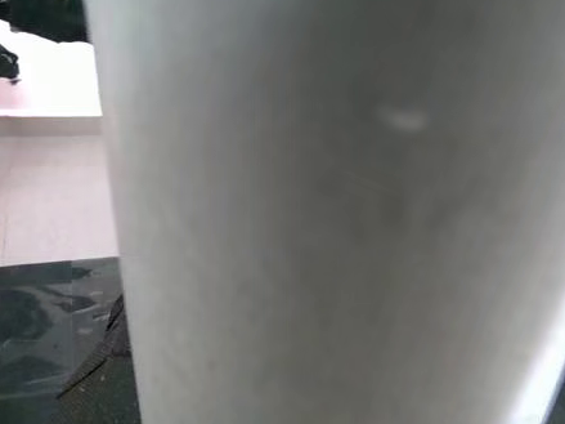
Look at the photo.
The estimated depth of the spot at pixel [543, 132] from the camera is 45 millimetres.
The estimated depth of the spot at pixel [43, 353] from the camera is 226 millimetres.
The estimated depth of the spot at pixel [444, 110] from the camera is 44 millimetres.
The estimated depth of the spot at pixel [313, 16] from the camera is 42 millimetres.
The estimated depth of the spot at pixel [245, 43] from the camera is 42 millimetres.
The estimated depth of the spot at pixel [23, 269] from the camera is 256 millimetres.
